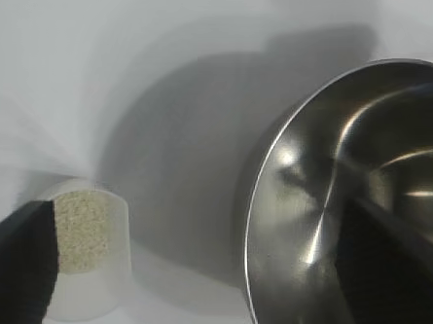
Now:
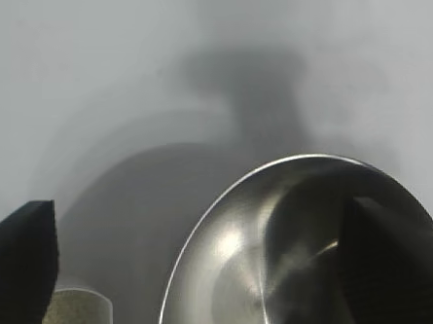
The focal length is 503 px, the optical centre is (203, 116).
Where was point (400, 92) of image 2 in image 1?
out of view
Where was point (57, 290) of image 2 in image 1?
[73, 192]
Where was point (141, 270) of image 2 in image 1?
[156, 176]
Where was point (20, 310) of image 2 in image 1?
on the gripper
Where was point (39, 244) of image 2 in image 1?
on the gripper
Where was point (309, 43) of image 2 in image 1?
out of view
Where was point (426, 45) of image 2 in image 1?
out of view
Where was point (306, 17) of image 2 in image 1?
out of view
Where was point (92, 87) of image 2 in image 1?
out of view
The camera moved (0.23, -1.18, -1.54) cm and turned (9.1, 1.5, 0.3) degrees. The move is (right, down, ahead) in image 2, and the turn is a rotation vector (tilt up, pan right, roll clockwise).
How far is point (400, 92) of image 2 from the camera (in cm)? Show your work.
Match in image 1: out of view, so can't triangulate
Estimated depth ≈ 44.5 cm
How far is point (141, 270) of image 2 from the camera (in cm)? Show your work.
Match in image 1: (156, 176)
Lens distortion: small
With the camera's turn undone = (156, 176) rotated by (-9.1, -1.5, -0.3) degrees = (141, 260)
Shift in y = 260 - 270 = -10 px
Pixels from centre = 260 - 116 = 144 px
Depth = (focal length · move down - pixels from centre · move ahead) / shift = (503 · (-1.18) - 144 · (-1.54)) / (-10) = (-593.54 - (-221.76)) / (-10) = -371.78 / (-10) = 37.2 cm
